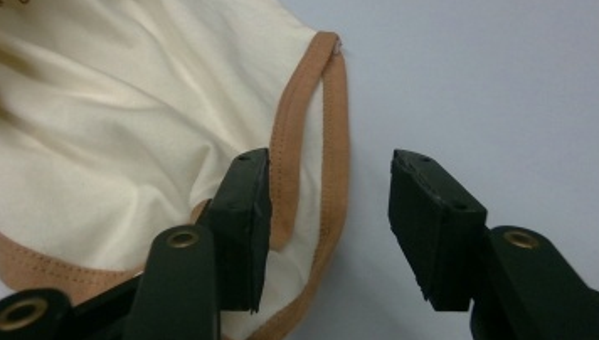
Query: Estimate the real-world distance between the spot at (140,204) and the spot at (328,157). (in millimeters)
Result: approx. 75 mm
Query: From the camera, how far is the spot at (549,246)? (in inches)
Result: approx. 2.6 in
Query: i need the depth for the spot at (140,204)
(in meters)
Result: approx. 0.114 m
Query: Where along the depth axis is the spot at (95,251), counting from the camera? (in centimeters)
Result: approx. 10.5 cm
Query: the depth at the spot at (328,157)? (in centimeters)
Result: approx. 15.3 cm
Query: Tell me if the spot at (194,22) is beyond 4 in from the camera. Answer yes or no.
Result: yes
